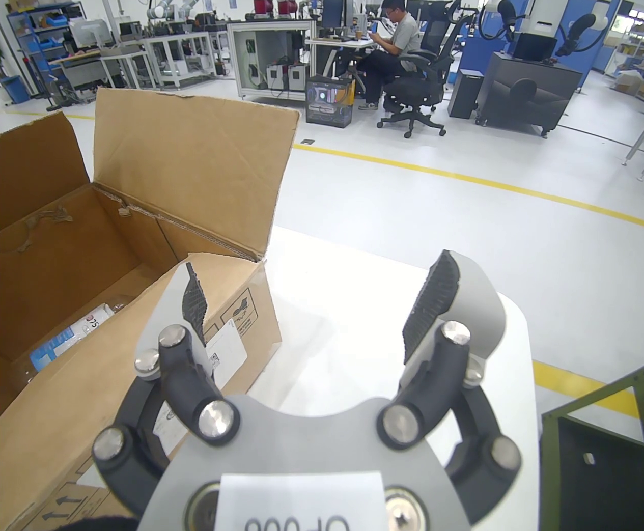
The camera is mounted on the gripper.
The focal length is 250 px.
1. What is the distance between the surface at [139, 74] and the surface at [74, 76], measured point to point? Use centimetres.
94.8 centimetres
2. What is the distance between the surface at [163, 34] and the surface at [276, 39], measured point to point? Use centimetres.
226.2 centimetres
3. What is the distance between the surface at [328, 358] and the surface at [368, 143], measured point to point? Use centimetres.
231.7 centimetres
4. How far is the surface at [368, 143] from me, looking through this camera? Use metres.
2.221 metres
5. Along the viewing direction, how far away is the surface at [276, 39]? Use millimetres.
2675 millimetres
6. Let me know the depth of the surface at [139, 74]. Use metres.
3.562 metres
